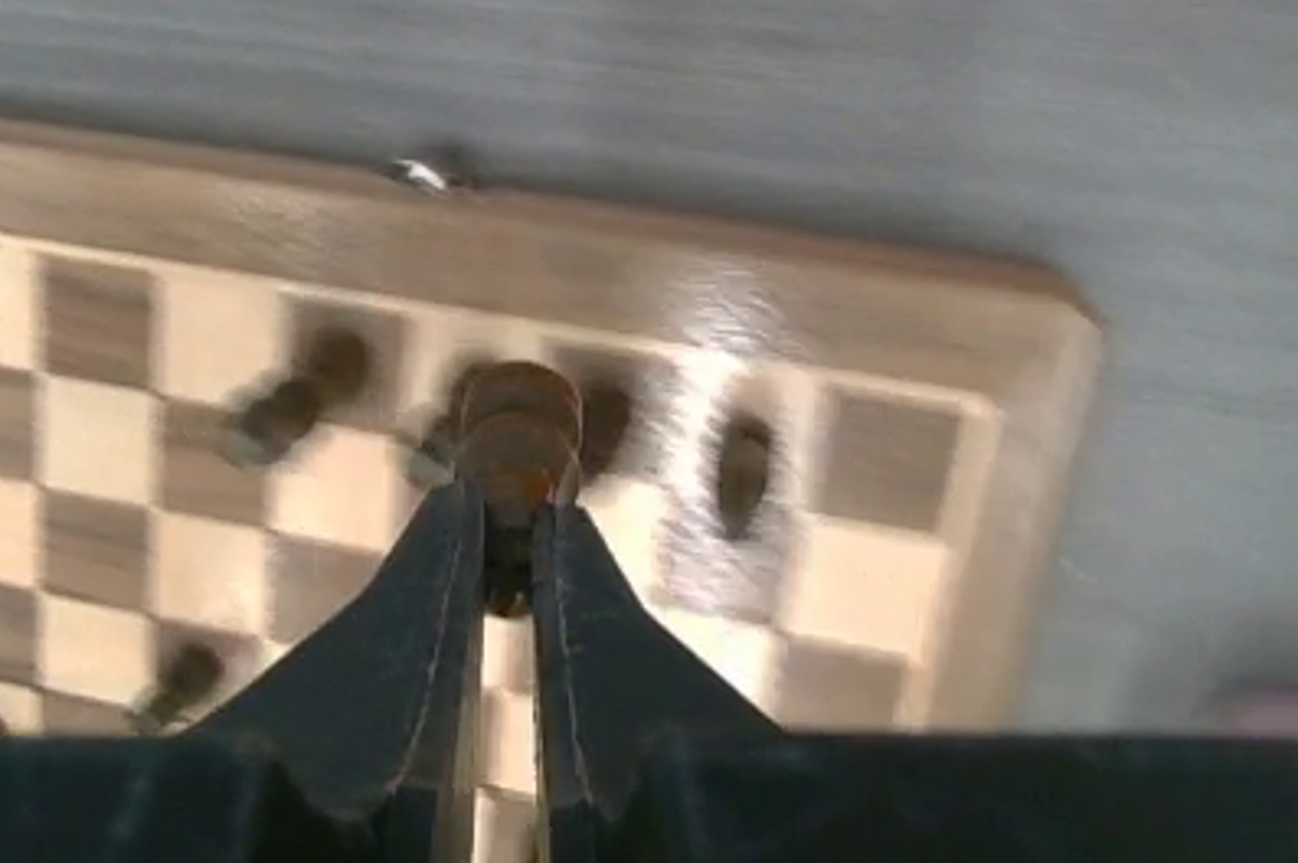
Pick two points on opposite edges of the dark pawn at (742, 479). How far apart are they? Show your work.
Actual size ≈ 2.8 cm
Edge pixels: (738, 538), (748, 417)
Size in pixels = sqrt((748 - 738)^2 + (538 - 417)^2) = 121 px
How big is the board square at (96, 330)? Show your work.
Actual size ≈ 2.8 cm
Edge pixels: (96, 263), (96, 380)
Size in pixels = 380 - 263 = 117 px
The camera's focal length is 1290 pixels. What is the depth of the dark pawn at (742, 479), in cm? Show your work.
Depth = focal length * actual size / size in pixels = 1290 * 2.8 / 121 = 29.9 cm
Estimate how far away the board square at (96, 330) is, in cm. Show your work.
Depth = focal length * actual size / size in pixels = 1290 * 2.8 / 117 = 30.9 cm
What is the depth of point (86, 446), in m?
0.311
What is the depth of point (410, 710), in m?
0.085
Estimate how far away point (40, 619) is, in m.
0.328
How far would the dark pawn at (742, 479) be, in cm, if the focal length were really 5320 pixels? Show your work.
Depth = focal length * actual size / size in pixels = 5320 * 2.8 / 121 = 123.1 cm
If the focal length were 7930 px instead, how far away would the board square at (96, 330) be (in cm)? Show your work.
Depth = focal length * actual size / size in pixels = 7930 * 2.8 / 117 = 189.8 cm
